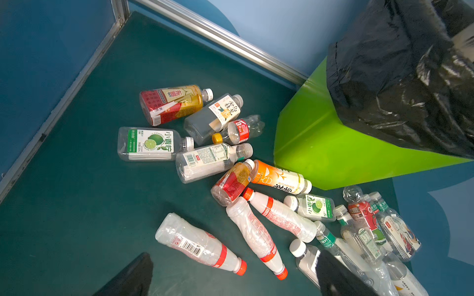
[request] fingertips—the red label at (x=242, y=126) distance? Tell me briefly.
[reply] Roughly 371 mm.
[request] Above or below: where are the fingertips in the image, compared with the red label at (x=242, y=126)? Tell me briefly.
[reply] The fingertips appear below the red label at (x=242, y=126) in the image.
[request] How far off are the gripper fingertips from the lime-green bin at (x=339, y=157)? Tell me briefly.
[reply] 407 mm, roughly.
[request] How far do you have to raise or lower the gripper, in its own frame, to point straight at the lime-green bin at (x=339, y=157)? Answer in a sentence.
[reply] It's 86 mm down.
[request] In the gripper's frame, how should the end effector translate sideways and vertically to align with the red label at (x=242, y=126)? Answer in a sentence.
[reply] It's 29 mm right and 34 mm down in the gripper's frame.
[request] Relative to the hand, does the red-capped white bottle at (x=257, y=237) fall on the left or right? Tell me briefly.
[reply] Right, judging by the image.
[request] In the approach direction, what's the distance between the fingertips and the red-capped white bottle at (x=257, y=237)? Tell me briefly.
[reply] 197 mm in the pointing direction.
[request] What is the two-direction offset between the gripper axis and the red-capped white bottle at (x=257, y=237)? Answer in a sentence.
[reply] You'd move 56 mm right and 220 mm down.
